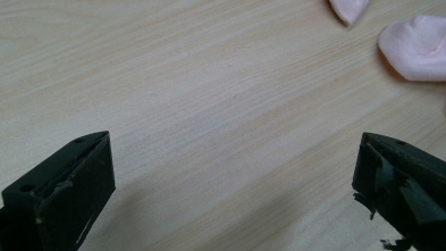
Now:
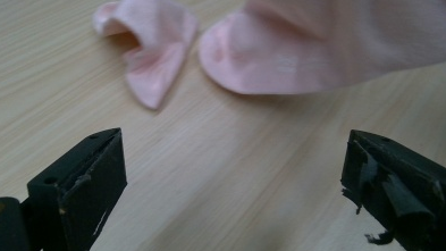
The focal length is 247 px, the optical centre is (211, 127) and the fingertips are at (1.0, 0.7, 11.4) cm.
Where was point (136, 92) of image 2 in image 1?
[337, 4]
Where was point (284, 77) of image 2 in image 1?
out of view
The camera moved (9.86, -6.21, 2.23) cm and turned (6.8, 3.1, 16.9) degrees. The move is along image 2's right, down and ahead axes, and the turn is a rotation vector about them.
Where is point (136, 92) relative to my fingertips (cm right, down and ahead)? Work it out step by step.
Same point in image 1: (337, 4)
Lens distortion: small
Corrected for the turn = (337, 4) rotated by (-6.8, -3.1, -16.9) degrees = (281, 14)
Parallax in x = 281 - 136 = 145 px
Pixels from centre = 281 - 211 = 70 px
Depth = (focal length * move right - pixels from centre * move ahead) / parallax = (247 * 9.86 - 70 * 2.23) / 145 = (2435.42 - 156.1) / 145 = 2279.32 / 145 = 15.7 cm
Right of the camera = (x - centre x) * depth / focal length = (136 - 211) * 15.7 / 247 = -4.8 cm
Down from the camera = (y - centre y) * depth / focal length = (92 - 127) * 15.7 / 247 = -2.2 cm
Offset = (right, down, depth) - fingertips = (-4.8, -2.2, 15.7) - (1.0, 0.7, 11.4) = (-5.8, -2.9, 4.3) cm
Would the fingertips close on that exact spot? no
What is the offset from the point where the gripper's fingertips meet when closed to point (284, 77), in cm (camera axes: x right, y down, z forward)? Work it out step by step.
Same point in image 1: out of view, so can't triangulate
Depth ~ 15.4 cm
Right of the camera = (x - centre x) * depth / focal length = (284 - 211) * 15.4 / 247 = 4.6 cm
Down from the camera = (y - centre y) * depth / focal length = (77 - 127) * 15.4 / 247 = -3.1 cm
Offset = (right, down, depth) - fingertips = (4.6, -3.1, 15.4) - (1.0, 0.7, 11.4) = (3.6, -3.8, 4.0) cm
Would the fingertips close on that exact spot? no
